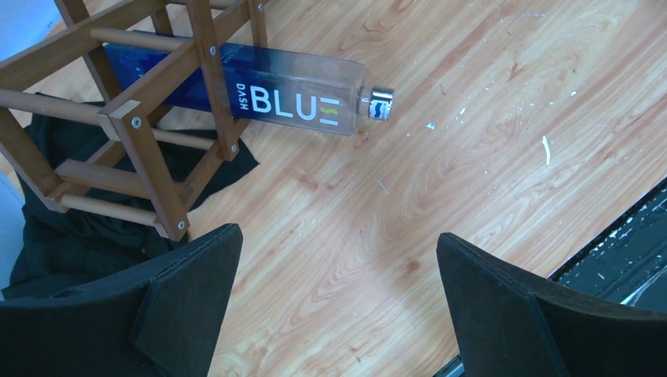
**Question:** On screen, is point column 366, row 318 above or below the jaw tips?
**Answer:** Below.

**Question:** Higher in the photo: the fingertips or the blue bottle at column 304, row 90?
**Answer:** The blue bottle at column 304, row 90.

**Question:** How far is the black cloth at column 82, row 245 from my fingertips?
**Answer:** 43.9 cm.

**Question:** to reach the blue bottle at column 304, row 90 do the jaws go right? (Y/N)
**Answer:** N.

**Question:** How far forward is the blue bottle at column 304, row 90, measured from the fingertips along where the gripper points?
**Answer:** 20.8 cm.

